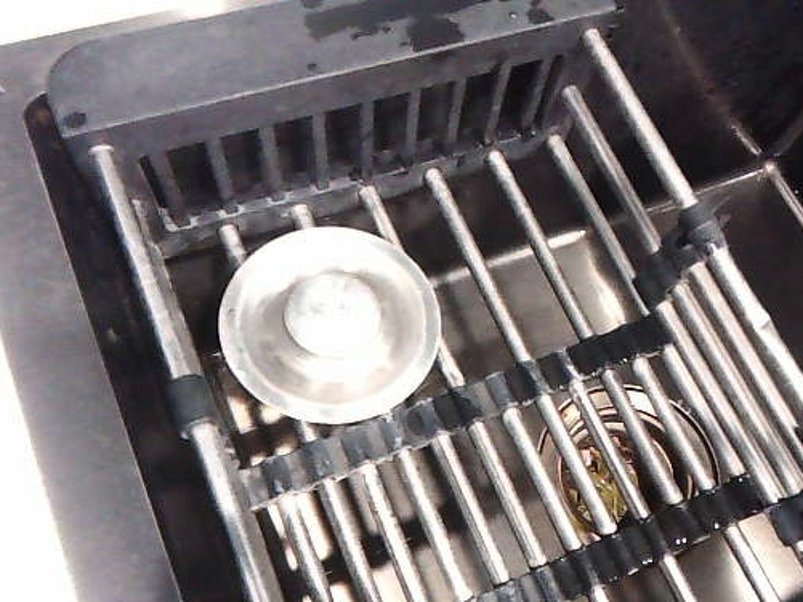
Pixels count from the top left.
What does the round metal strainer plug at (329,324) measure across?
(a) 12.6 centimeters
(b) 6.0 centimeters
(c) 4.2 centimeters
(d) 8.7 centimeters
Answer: d
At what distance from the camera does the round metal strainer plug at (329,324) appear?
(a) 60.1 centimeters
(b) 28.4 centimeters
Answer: b
